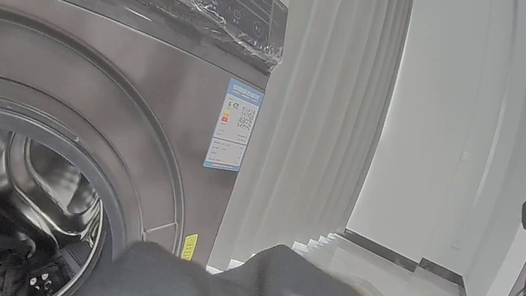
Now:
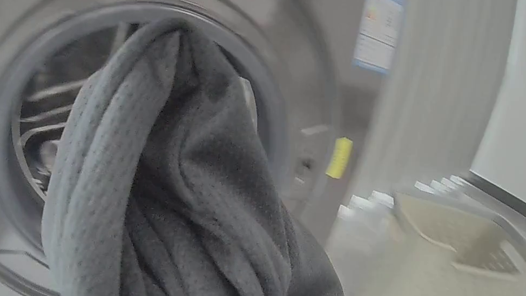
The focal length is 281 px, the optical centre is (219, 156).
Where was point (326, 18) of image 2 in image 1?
[176, 124]
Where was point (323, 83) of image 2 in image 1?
[170, 185]
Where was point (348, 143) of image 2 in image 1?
[194, 237]
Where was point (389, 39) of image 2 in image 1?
[244, 140]
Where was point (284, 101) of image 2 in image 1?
[127, 203]
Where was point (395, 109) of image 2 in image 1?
[267, 180]
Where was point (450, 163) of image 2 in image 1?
[322, 224]
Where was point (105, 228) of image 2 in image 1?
moved
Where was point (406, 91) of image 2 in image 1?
[279, 163]
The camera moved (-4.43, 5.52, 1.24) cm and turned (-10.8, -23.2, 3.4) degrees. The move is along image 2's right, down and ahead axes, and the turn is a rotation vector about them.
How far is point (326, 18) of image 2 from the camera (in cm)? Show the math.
In image 1: (176, 124)
Lens distortion: too large to triangulate
Estimated depth: about 26.7 cm
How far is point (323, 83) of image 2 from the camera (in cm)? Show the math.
In image 1: (170, 185)
Lens distortion: too large to triangulate
Estimated depth: about 30.3 cm
